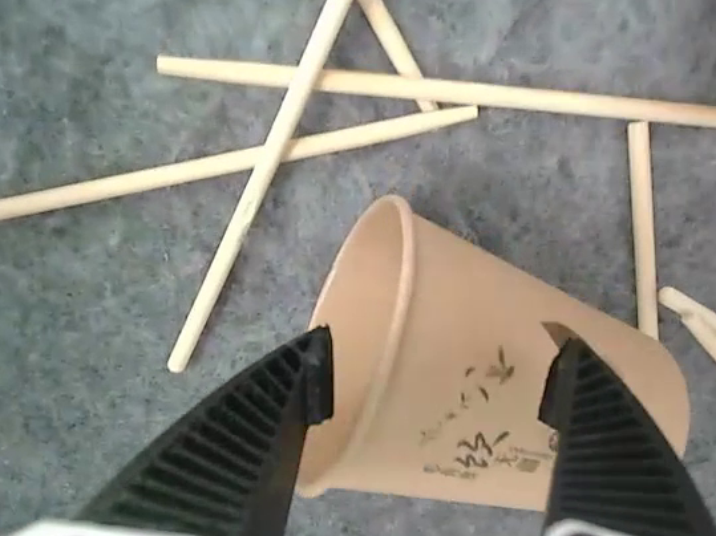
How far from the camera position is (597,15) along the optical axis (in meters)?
0.17

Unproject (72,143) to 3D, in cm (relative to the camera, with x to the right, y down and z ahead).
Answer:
(-8.4, -3.7, 17.8)

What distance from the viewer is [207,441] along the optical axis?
9.8cm

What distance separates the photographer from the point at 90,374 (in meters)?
0.20

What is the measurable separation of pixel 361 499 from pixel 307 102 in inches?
5.41

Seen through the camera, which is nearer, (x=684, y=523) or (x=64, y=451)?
(x=684, y=523)

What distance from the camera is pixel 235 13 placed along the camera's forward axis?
0.17m

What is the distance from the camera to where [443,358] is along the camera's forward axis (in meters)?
0.13

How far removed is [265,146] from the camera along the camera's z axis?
17.4 cm

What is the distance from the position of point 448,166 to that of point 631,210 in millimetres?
58

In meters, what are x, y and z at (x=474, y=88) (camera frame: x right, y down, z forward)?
(0.033, -0.051, 0.170)

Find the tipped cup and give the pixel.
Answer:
(473, 335)

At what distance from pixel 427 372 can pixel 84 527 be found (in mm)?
69

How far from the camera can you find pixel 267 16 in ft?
0.55

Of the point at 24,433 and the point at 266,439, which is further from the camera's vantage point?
the point at 24,433

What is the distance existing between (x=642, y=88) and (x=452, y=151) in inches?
2.25

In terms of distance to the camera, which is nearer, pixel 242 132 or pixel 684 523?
pixel 684 523

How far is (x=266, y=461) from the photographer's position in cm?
9.6
